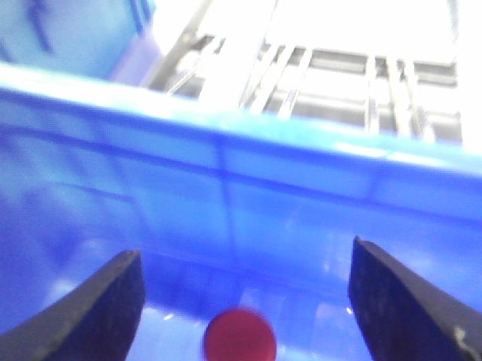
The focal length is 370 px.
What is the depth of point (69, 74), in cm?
34.8
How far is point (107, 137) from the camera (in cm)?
19.0
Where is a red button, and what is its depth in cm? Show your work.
Position in the image: (238, 335)
Edges: (205, 334), (273, 334)
Apparent size = 273 - 205 = 68 px
Physical size ~ 3.5 cm
Distance = focal length * physical size / apparent size = 370 * 3.5 / 68 = 19.0 cm
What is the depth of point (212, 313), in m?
0.271
